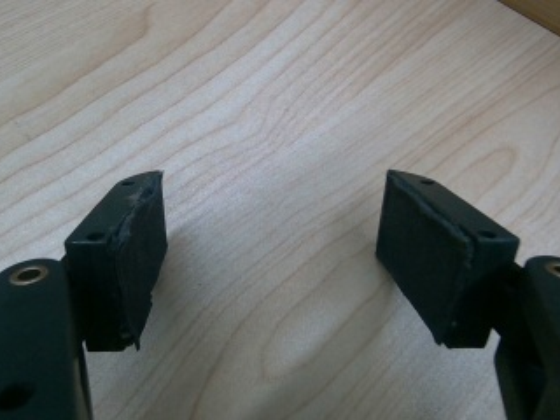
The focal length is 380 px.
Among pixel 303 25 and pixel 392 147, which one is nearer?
pixel 392 147

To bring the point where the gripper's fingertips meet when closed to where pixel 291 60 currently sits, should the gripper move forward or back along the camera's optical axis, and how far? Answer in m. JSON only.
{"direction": "forward", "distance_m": 0.026}

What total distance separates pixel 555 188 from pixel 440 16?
7.9 cm

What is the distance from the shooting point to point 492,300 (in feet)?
0.210

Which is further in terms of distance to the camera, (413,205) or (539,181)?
(539,181)

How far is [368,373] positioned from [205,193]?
6.5cm

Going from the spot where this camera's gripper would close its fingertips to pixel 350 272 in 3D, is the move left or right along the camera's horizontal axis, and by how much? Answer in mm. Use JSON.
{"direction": "right", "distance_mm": 19}

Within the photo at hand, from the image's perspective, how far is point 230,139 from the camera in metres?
0.121

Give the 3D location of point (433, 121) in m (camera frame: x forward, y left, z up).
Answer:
(0.130, -0.050, 0.029)

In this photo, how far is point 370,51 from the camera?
14.3cm

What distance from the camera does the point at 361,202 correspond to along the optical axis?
0.376 feet

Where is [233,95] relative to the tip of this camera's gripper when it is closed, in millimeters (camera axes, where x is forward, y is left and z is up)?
(17, 16, 41)

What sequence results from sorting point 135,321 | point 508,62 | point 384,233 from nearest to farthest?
point 135,321 < point 384,233 < point 508,62

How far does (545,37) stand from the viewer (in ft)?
0.500

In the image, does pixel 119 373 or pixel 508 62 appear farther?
pixel 508 62

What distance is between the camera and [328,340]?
9.6 cm

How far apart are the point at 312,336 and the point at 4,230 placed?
0.090 m

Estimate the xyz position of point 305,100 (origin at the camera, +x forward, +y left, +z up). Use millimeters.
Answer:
(130, -8, 37)

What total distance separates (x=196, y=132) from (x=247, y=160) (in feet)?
0.064

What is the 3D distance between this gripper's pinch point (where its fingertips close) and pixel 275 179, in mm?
12

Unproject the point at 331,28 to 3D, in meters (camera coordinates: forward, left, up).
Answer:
(0.147, -0.019, 0.069)

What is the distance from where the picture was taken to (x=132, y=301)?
0.226ft

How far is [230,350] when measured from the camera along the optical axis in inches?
3.67

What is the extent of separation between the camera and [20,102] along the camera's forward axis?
0.120 metres

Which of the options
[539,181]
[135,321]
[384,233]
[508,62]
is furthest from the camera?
[508,62]

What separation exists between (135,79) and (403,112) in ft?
0.303

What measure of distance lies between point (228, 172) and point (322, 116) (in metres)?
0.038
